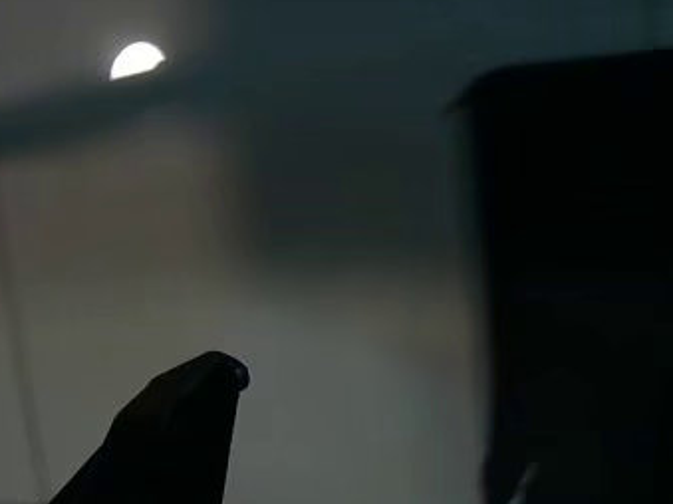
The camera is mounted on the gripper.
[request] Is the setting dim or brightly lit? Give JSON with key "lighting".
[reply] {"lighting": "dim"}
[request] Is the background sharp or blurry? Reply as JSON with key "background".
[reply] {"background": "blurry"}
[request] Checking: how far is the point at (12,399) from the point at (419,374), in m? No need to be exact. Reply in plain English.
[reply] They're about 0.40m apart.
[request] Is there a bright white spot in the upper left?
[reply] Yes, there is a bright white spot in the upper left.
